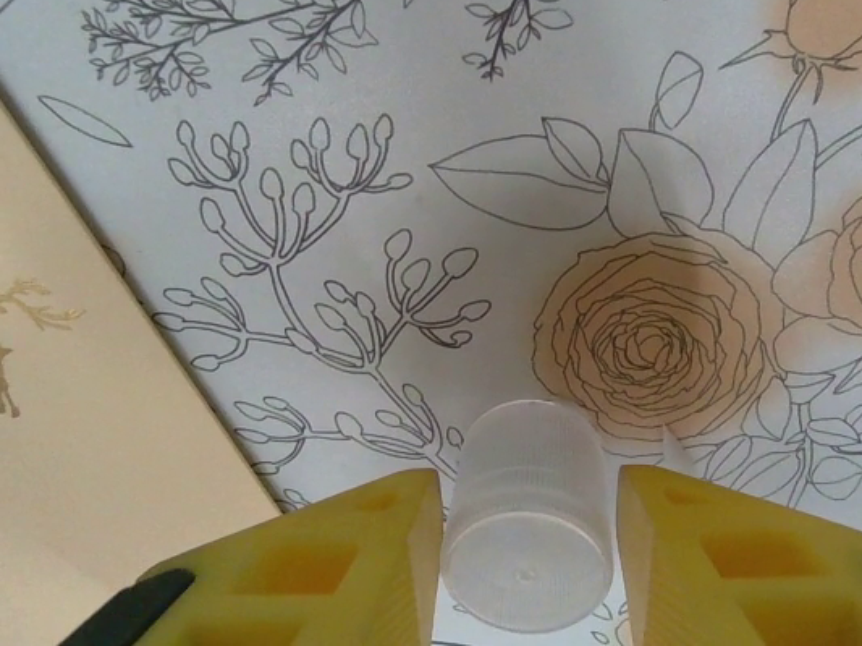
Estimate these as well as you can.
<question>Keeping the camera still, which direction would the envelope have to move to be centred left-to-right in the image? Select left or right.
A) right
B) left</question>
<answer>A) right</answer>
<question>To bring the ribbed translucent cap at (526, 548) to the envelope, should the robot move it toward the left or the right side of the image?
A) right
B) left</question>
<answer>B) left</answer>
